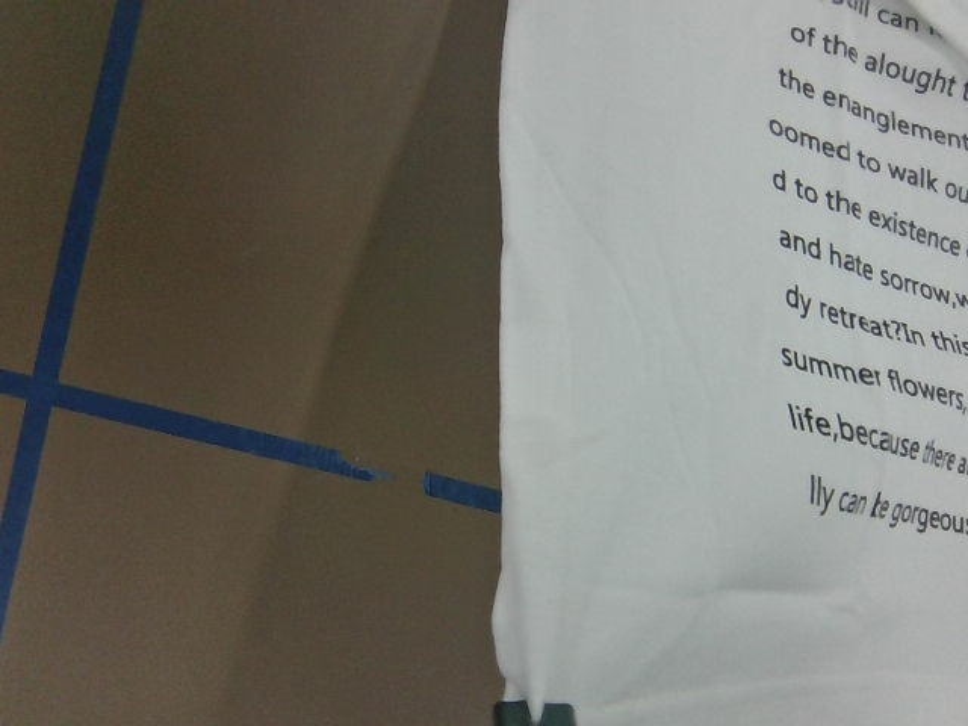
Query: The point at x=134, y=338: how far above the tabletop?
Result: 0 millimetres
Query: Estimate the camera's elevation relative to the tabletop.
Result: 295 millimetres
